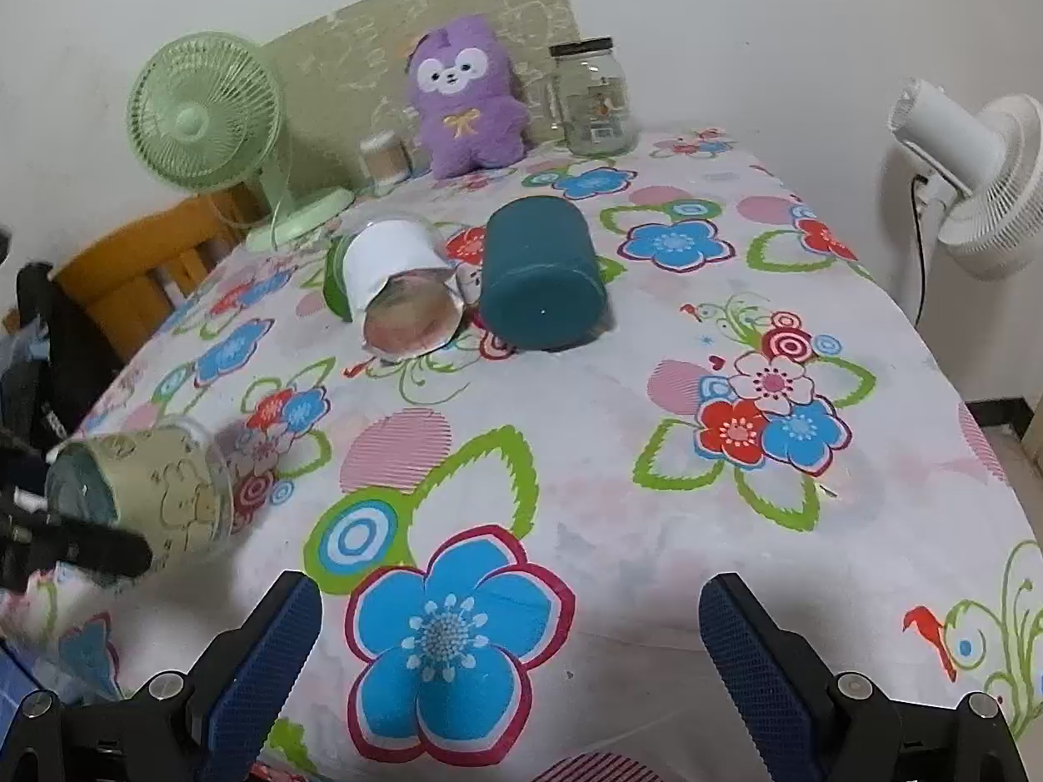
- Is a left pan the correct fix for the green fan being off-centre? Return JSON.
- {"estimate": "yes"}
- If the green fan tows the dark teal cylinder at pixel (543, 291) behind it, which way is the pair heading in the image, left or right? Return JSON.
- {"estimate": "left"}
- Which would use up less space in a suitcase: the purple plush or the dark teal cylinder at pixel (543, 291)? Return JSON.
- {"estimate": "the dark teal cylinder"}
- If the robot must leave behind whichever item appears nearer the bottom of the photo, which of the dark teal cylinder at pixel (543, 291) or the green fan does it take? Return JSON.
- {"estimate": "the green fan"}
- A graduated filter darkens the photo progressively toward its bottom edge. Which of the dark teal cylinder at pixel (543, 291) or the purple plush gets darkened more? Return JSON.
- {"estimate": "the dark teal cylinder"}
